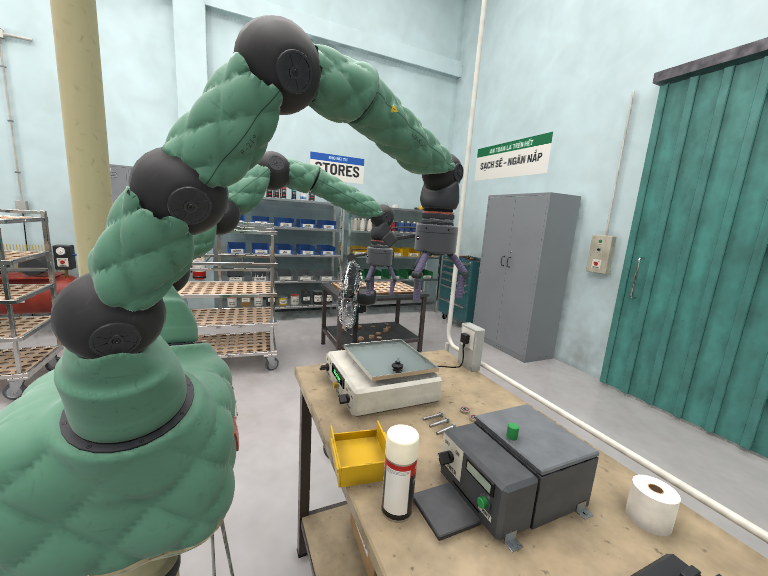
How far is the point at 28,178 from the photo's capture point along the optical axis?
363.4 cm

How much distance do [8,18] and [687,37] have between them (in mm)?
6146

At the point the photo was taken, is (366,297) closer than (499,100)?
Yes

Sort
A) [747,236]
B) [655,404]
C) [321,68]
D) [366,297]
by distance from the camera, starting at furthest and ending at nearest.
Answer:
1. [655,404]
2. [747,236]
3. [366,297]
4. [321,68]

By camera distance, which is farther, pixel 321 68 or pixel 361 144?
pixel 361 144

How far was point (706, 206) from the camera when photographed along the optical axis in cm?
258.8

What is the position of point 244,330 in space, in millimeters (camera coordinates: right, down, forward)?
(-1690, 515, 4150)

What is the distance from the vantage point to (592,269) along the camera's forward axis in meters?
3.403

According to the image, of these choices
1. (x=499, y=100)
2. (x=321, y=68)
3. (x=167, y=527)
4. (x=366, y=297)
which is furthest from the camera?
(x=499, y=100)

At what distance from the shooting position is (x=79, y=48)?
0.495 metres

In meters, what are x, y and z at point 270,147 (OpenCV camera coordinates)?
(-1.498, -1.854, 4.521)

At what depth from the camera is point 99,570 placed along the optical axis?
0.514 metres

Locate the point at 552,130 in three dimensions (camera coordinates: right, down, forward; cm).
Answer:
(190.5, -178.1, 387.3)

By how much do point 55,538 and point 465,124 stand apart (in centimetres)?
583.5

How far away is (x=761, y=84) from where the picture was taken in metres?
2.292

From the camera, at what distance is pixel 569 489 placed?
27.76 inches

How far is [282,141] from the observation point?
4565 millimetres

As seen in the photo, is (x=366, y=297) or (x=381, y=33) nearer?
(x=366, y=297)

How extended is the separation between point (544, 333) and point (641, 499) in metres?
3.300

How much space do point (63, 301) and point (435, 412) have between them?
0.944 meters

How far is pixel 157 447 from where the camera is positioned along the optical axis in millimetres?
487

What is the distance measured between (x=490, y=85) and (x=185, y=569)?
566.9cm

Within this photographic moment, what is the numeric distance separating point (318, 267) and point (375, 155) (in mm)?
1879
